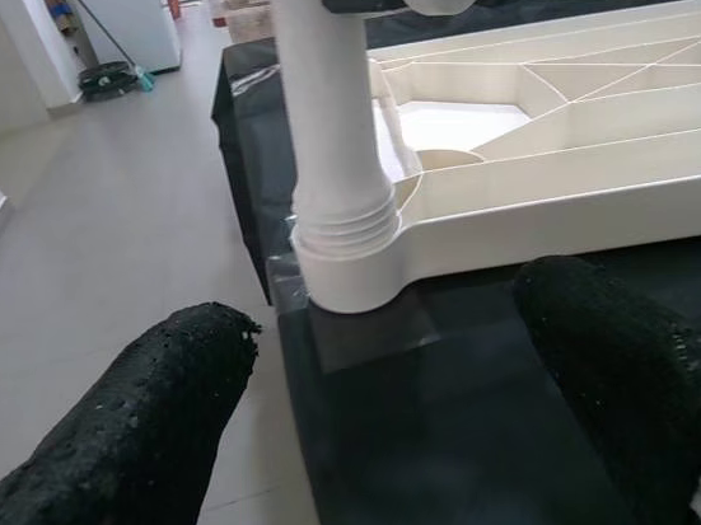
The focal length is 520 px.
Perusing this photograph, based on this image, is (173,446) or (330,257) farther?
(330,257)

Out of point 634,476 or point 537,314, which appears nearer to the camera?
point 634,476

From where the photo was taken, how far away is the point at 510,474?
171mm

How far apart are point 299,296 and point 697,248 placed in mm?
200

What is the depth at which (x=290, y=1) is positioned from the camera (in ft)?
0.632

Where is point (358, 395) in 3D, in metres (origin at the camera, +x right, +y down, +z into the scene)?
(0.003, 0.055, 0.211)

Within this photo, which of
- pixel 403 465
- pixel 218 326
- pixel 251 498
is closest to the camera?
pixel 218 326

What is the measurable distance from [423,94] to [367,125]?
0.252 m

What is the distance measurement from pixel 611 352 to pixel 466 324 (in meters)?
0.164

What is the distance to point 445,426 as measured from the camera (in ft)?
0.627

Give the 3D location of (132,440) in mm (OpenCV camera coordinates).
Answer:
(-26, 22, 63)

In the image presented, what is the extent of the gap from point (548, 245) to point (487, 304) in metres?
0.045

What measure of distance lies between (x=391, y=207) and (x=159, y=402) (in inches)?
7.17

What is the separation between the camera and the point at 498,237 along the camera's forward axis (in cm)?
24.8

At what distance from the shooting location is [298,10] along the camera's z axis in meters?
0.193

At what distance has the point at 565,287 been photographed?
8.6 cm

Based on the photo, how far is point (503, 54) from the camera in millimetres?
453

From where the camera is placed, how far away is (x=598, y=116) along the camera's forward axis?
1.015ft

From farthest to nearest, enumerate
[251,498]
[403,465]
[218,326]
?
[251,498] > [403,465] > [218,326]

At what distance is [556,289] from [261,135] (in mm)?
412

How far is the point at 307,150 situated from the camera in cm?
22.3

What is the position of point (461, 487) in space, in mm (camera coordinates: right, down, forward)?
(37, 75, 170)

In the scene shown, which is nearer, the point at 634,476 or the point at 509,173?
the point at 634,476
